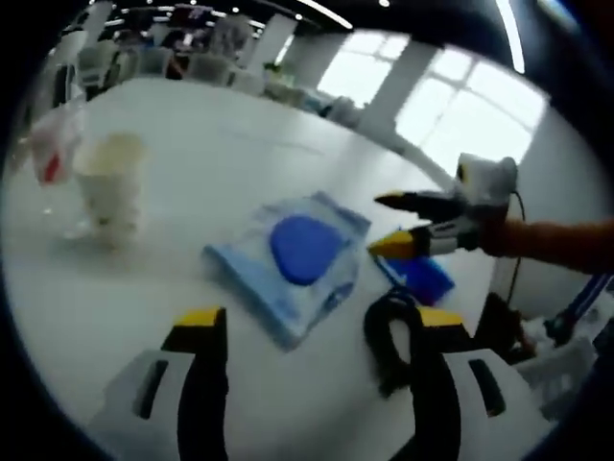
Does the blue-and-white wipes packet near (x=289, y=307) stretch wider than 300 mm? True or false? false
